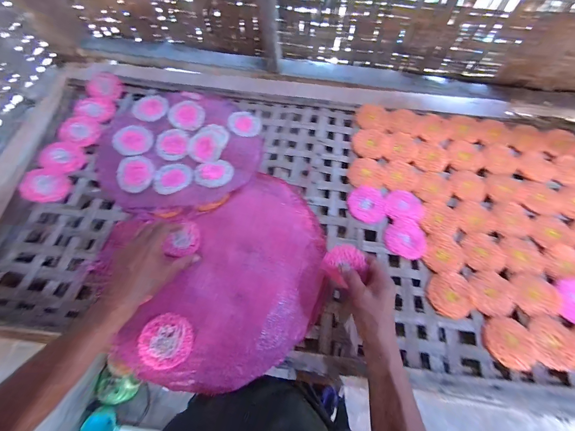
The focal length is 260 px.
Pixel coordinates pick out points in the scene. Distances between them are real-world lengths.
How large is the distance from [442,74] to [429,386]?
867 millimetres

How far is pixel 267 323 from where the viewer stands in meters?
0.423

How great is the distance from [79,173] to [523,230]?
36.67 inches

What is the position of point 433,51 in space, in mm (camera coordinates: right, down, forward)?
(439, -492, 772)

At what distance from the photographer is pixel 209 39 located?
0.856 metres

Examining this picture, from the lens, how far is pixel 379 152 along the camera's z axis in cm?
58.3

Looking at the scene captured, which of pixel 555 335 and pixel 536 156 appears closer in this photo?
pixel 555 335

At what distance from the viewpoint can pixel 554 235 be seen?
0.508 metres

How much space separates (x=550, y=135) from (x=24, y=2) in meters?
1.466

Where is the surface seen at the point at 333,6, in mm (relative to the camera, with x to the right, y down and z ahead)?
(134, -609, 750)

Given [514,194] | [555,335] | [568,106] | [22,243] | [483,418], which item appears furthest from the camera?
[483,418]

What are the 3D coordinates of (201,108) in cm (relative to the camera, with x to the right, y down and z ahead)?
(-20.3, -25.3, 60.8)

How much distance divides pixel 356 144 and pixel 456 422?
135.1cm

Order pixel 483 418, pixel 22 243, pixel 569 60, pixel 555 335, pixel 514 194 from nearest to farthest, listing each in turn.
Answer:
1. pixel 555 335
2. pixel 22 243
3. pixel 514 194
4. pixel 569 60
5. pixel 483 418

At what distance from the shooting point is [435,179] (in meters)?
0.565

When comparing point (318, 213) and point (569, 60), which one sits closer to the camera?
point (318, 213)

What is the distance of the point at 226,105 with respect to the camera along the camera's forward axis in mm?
624

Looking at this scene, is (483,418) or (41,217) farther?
(483,418)

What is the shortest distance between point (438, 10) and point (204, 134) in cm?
70.8

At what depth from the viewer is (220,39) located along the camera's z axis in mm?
851

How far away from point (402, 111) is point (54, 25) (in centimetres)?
112.5

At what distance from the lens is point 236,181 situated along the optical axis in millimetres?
533

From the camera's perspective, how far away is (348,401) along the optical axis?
0.630m
